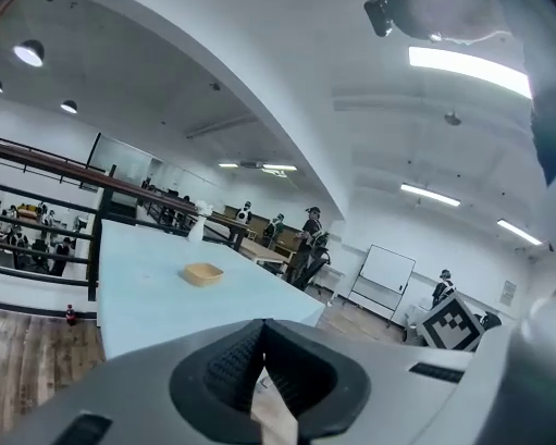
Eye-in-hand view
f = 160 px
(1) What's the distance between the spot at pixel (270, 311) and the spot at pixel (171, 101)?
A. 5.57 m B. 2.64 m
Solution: A. 5.57 m
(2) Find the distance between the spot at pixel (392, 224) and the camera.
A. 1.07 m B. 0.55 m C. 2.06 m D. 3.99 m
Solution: D. 3.99 m
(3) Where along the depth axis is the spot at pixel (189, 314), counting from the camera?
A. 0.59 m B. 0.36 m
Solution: B. 0.36 m
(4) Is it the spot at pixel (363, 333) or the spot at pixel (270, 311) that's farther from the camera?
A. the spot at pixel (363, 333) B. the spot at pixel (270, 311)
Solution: A. the spot at pixel (363, 333)
